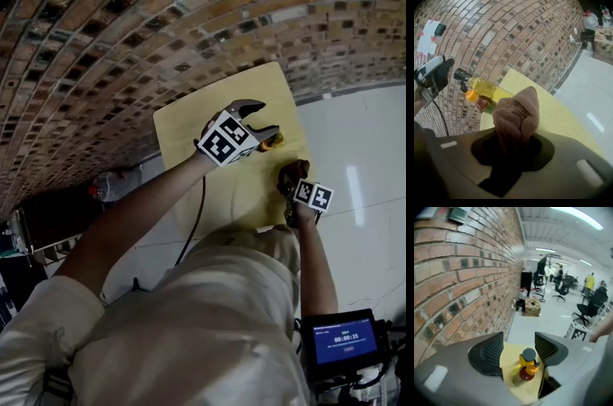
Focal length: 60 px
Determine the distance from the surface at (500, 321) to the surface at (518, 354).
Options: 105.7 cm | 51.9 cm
51.9 cm
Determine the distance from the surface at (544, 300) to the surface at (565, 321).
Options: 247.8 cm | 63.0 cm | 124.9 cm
124.9 cm
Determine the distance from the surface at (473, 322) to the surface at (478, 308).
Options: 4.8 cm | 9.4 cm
9.4 cm
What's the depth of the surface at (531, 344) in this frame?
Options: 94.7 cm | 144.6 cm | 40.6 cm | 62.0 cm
94.7 cm
